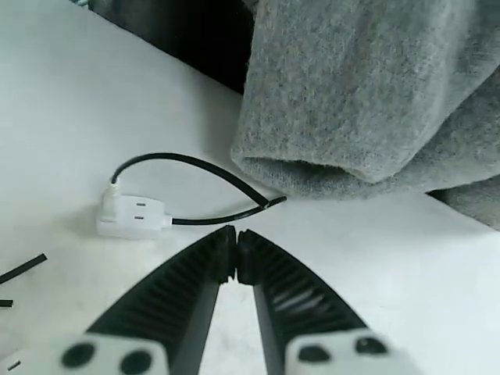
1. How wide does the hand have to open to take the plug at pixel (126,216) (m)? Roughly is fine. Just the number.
0.03
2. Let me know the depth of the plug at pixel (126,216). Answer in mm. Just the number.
263
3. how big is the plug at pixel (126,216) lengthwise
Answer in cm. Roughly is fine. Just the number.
5
